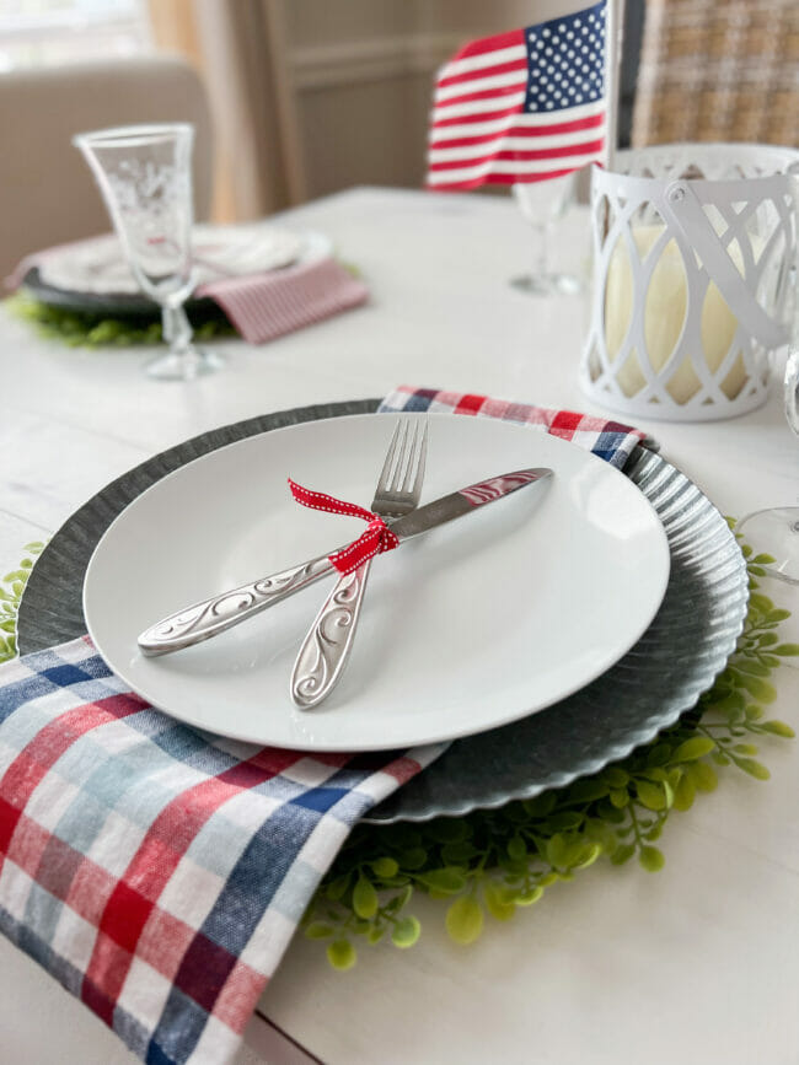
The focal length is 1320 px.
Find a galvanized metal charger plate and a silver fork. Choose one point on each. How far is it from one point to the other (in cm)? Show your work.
Galvanized metal charger plate: pixel (519, 743), depth ~ 54.8 cm
Silver fork: pixel (352, 586), depth ~ 61.5 cm
Difference in the image plane ~ 9.5 cm
Depth difference = 61.5 - 54.8 = 6.7 cm
Distance = sqrt(difference in the image plane**2 + depth difference**2) = sqrt(9.5**2 + 6.7**2) = 11.6 cm
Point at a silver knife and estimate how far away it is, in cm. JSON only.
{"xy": [293, 580], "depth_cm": 61.3}
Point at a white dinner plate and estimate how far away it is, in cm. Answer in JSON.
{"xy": [418, 606], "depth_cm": 62.6}
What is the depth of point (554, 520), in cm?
67.0
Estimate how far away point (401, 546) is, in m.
0.673
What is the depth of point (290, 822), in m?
0.514
